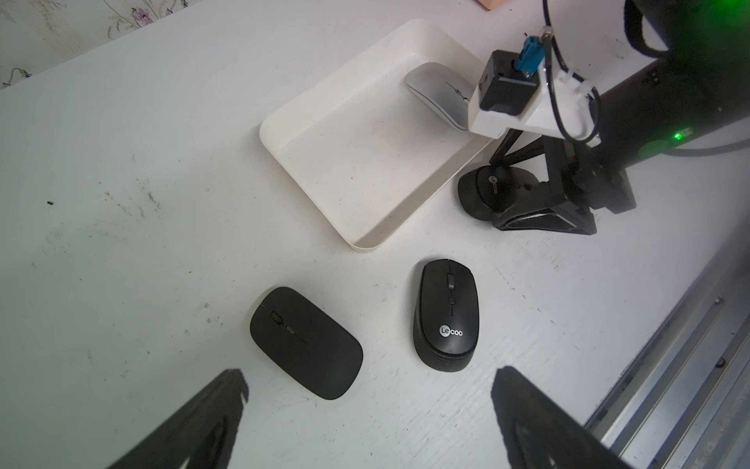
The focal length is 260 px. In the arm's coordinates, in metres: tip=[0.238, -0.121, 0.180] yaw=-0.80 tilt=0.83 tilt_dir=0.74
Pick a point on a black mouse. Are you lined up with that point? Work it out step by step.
Black mouse: pixel (446, 313)
Going straight down, the gripper lands at: (367, 353)
Offset right in the picture ≈ 0.072 m
Offset up in the picture ≈ 0.033 m
Picture right, in the arm's axes = (cos(yaw), sin(yaw)) = (cos(-0.80), sin(-0.80)) = (0.697, -0.717)
Picture up, in the arm's axes = (-sin(yaw), cos(yaw)) = (0.717, 0.697)
Move = offset right × picture right + offset up × picture up = 0.072 × (0.697, -0.717) + 0.033 × (0.717, 0.697) = (0.074, -0.029) m
Target = tip + move = (0.238, -0.121) + (0.074, -0.029) = (0.312, -0.150) m
Length of the move = √(0.074² + (-0.029)²) = 0.079 m
Lined up (within 0.02 m)? 0.079 ≥ 0.02, so no
